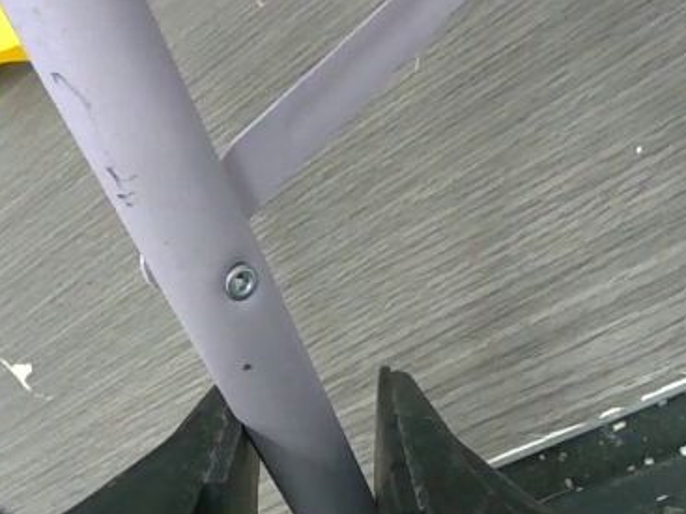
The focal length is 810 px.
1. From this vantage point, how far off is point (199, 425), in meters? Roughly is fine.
0.12
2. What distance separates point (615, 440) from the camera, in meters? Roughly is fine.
0.20
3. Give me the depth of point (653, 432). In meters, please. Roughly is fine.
0.19
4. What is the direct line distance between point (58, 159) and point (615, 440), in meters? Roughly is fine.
0.24
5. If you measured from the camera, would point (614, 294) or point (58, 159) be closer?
point (614, 294)
